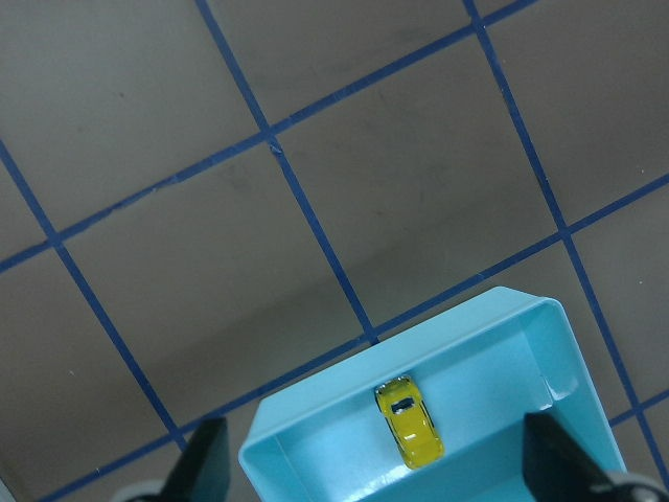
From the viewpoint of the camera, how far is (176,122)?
0.481 m

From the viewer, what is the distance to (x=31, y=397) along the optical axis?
0.510 meters

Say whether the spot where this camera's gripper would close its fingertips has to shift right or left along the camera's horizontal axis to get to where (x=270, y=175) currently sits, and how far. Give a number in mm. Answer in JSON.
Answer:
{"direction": "left", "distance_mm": 83}

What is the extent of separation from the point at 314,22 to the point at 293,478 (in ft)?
1.584

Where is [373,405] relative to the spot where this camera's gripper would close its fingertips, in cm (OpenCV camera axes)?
(2.6, 11.6, 37.9)

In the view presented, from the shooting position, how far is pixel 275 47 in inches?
18.79

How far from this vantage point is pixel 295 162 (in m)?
0.495

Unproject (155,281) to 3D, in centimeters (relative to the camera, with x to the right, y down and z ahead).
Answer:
(-19.3, 3.5, 50.3)

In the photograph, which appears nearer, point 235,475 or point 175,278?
point 175,278

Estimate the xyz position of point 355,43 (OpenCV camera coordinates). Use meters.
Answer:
(0.015, -0.204, 0.482)

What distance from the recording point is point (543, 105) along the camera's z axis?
1.658 feet

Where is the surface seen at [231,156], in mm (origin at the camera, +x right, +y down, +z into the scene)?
(-111, -93, 490)

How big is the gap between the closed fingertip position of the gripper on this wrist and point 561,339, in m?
0.359

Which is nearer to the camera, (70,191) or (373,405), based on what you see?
(70,191)

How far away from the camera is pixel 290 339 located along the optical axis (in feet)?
1.712

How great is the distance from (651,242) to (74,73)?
24.82 inches

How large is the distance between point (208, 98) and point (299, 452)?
0.391 metres

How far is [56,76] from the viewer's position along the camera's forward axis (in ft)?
1.529

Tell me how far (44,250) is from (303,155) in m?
0.281

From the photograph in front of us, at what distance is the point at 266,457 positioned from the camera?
1.583ft

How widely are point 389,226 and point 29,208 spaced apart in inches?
14.36

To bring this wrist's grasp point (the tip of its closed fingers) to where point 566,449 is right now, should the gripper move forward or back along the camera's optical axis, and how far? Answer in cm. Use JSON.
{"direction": "back", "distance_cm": 3.8}

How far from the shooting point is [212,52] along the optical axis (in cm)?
47.4

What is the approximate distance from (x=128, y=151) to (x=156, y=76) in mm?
78
